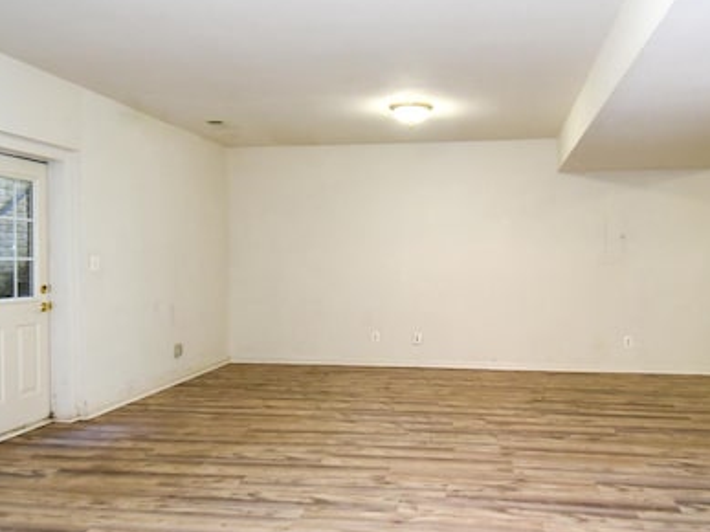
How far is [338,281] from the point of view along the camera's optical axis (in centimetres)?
736

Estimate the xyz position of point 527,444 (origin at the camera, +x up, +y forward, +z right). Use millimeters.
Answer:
(-1221, 4157, 1178)

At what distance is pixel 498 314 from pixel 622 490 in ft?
12.3

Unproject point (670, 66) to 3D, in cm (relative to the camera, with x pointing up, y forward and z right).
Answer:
(98, 306, 156)

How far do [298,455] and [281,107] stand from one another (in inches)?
117

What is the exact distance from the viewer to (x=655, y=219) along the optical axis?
6659 mm

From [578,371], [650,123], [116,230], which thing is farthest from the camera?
[578,371]

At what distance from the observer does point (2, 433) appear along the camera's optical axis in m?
4.39

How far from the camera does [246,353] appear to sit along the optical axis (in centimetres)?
759

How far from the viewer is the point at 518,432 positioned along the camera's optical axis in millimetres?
4473

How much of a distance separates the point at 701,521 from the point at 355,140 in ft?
17.0

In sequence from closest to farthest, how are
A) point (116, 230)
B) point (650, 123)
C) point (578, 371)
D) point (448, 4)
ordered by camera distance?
1. point (448, 4)
2. point (650, 123)
3. point (116, 230)
4. point (578, 371)

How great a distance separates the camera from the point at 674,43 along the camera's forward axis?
2713 mm

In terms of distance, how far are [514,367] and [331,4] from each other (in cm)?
482

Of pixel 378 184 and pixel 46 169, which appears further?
pixel 378 184

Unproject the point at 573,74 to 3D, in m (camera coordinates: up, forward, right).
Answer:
(1.33, 4.34, 1.52)

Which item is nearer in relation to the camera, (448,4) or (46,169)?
(448,4)

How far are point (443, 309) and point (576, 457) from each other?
11.0ft

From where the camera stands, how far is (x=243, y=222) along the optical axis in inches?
300

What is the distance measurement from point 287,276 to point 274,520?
465 cm

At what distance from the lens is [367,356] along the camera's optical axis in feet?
23.9

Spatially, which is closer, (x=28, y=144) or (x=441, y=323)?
(x=28, y=144)

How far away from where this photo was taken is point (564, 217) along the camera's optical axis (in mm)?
6847
